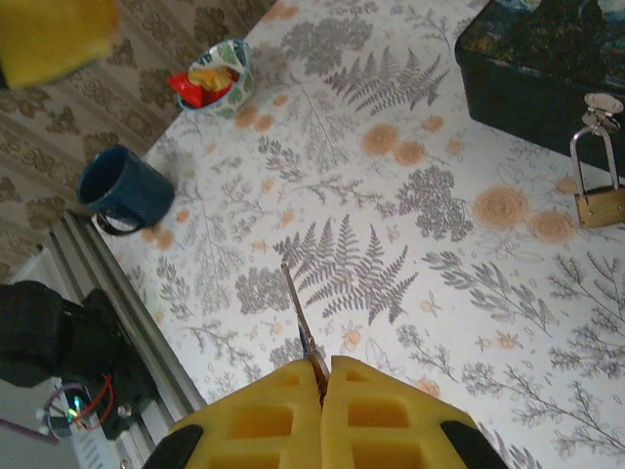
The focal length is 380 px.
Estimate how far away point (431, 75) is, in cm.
41.6
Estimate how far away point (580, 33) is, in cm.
25.9
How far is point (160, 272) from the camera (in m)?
0.482
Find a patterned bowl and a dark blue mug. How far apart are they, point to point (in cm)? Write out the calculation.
Patterned bowl: pixel (240, 86), depth ~ 49.2 cm
Dark blue mug: pixel (125, 188), depth ~ 46.2 cm
Gap in the image plane ~ 19.1 cm
Depth gap = 49.2 - 46.2 = 3.0 cm
Straight-line distance = sqrt(gap in the image plane**2 + depth gap**2) = sqrt(19.1**2 + 3.0**2) = 19.3 cm
